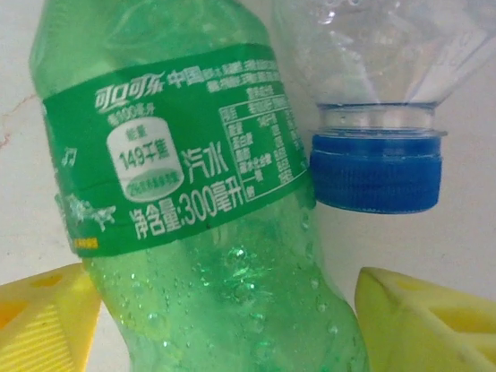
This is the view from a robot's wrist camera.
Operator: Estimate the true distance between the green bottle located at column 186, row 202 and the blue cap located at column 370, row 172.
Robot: 4.4cm.
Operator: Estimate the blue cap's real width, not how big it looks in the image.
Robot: 1.8cm.
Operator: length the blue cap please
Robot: 3.0cm.
